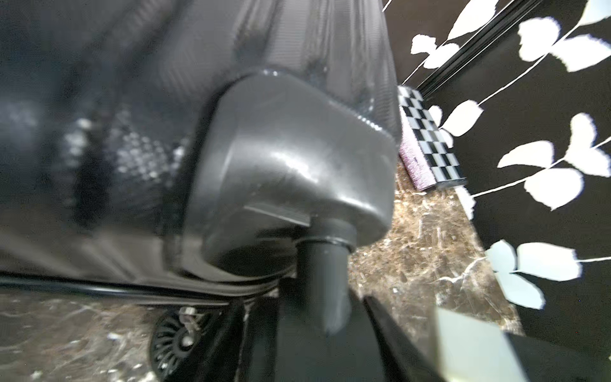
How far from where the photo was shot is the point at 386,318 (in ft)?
0.253

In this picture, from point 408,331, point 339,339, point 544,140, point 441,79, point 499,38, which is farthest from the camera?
point 441,79

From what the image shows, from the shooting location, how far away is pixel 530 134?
0.460 metres

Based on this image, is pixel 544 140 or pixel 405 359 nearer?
pixel 405 359

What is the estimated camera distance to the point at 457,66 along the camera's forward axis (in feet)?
1.878

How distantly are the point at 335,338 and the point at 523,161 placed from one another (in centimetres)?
63.8

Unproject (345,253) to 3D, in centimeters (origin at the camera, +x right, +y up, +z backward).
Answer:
(1.4, -2.0, -6.8)

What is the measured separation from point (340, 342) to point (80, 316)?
22.2cm

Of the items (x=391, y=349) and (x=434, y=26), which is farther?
(x=434, y=26)

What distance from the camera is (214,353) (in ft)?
0.213

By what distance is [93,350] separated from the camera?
165 mm

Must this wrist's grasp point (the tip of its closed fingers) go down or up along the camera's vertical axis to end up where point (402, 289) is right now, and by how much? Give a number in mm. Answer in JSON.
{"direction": "down", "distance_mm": 102}

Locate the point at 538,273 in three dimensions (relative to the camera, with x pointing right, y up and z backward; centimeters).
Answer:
(50.6, -17.4, -45.4)

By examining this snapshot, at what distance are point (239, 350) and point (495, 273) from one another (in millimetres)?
670

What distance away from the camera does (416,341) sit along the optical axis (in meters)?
0.309

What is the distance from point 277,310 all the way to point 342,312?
0.77 inches

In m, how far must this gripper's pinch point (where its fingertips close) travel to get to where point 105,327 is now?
0.184

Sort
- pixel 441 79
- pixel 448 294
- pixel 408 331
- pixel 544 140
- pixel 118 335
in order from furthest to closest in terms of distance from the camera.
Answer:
pixel 441 79, pixel 544 140, pixel 448 294, pixel 408 331, pixel 118 335

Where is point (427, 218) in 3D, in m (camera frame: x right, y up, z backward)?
(0.263, -0.064, -0.445)

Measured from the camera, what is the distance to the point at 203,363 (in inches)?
2.38

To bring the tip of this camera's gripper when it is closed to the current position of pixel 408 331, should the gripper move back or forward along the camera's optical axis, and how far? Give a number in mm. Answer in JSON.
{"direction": "forward", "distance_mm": 214}

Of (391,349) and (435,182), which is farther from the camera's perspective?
(435,182)

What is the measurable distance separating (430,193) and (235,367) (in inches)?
20.39

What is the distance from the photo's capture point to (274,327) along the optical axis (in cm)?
6.4

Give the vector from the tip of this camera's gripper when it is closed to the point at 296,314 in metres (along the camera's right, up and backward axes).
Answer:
(-0.002, 0.015, 0.032)

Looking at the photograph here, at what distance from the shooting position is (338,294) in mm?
64

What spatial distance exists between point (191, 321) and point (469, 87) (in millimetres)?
735
